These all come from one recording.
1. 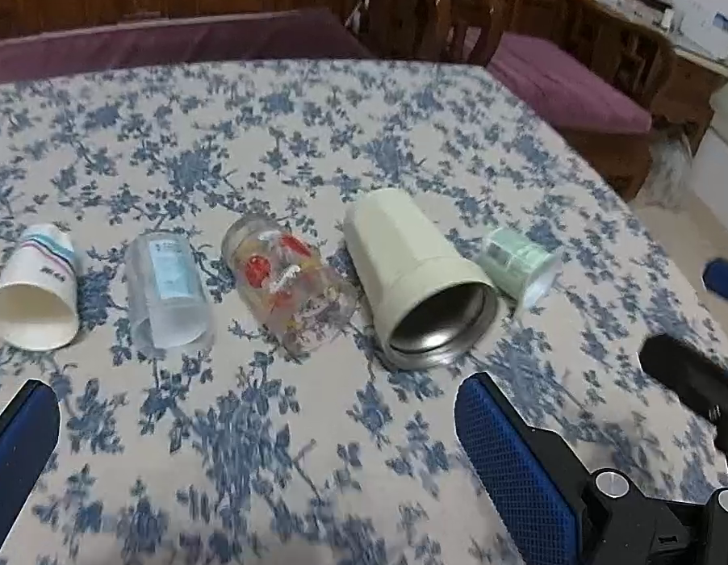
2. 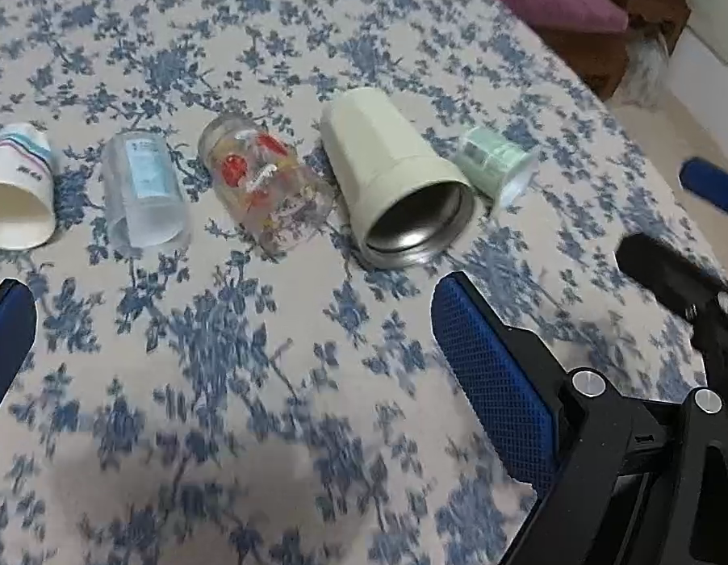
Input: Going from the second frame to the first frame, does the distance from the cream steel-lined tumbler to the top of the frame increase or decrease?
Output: increase
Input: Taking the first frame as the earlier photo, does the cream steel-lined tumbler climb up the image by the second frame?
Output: yes
